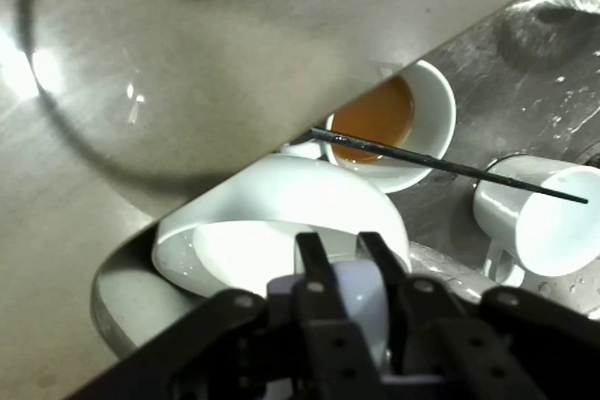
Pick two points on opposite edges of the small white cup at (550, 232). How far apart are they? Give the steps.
Real size ≈ 9.3 cm
Endpoints: (540, 157), (557, 276)
Apparent size = √((557 - 540)² + (276 - 157)²) = 120 px
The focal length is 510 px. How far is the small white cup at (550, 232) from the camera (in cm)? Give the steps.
Distance from the camera = focal length × real size / apparent size = 510 × 9.3 / 120 = 39.5 cm
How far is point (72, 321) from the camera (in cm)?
20.2
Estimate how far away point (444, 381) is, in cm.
9.6
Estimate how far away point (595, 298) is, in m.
0.50
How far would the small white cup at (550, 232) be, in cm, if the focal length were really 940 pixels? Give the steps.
Distance from the camera = focal length × real size / apparent size = 940 × 9.3 / 120 = 72.8 cm
